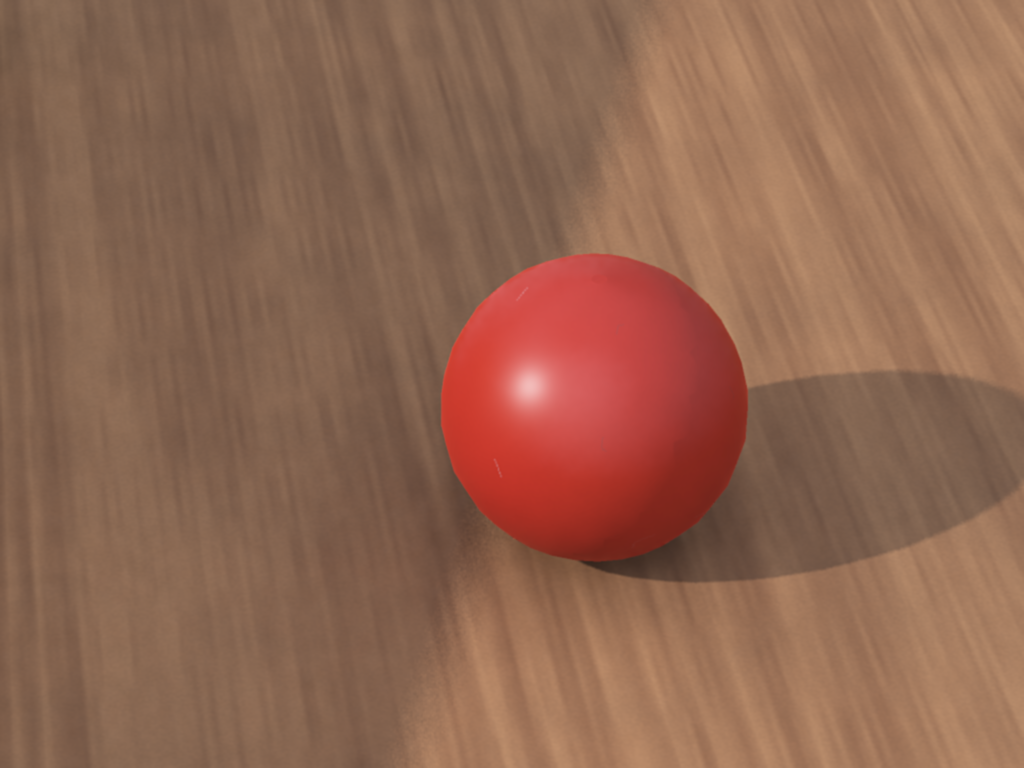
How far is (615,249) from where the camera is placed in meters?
0.714

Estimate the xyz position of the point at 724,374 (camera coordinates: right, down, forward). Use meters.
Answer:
(0.038, -0.002, 0.603)

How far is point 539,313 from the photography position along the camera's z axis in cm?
59.8

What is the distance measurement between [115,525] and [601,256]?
0.106 metres

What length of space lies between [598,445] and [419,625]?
0.165 ft

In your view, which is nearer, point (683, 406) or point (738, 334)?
point (683, 406)

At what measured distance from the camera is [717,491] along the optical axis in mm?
609

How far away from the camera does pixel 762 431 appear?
0.661 meters

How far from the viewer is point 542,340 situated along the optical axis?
23.40 inches

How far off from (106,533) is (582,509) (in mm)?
96

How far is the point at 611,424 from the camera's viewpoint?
59.0 centimetres

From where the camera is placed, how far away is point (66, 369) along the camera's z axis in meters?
0.675

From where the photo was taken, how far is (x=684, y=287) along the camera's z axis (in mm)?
611

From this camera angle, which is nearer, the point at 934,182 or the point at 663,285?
the point at 663,285

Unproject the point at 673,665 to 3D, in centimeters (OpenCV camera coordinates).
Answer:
(2.9, 5.1, 60.2)

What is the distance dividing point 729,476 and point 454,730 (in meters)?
0.071
